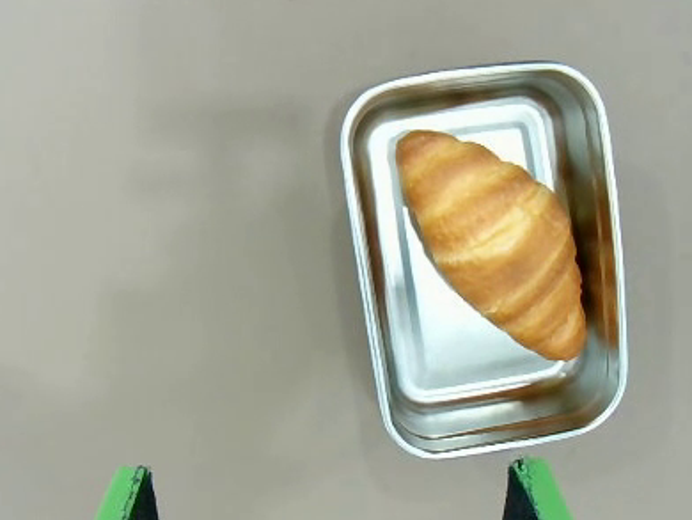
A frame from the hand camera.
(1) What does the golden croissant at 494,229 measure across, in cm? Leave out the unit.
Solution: 6.7
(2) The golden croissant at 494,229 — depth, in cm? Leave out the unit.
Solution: 29.2
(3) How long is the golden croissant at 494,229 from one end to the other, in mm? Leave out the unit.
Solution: 126
